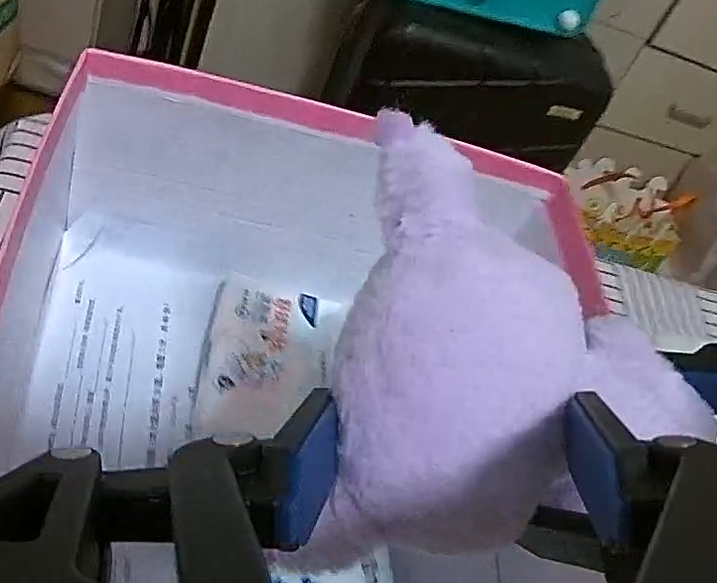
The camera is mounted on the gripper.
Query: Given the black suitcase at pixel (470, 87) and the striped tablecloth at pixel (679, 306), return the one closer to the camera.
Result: The striped tablecloth.
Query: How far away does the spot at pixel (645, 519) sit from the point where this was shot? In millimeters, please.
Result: 105 mm.
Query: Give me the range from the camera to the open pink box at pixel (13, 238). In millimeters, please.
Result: 195 mm.
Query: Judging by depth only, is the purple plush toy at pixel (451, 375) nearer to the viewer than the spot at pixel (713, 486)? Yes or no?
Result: No.
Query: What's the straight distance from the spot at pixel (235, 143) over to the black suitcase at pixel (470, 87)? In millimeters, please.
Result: 659 mm.
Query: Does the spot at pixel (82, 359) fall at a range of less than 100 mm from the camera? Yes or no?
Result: No.
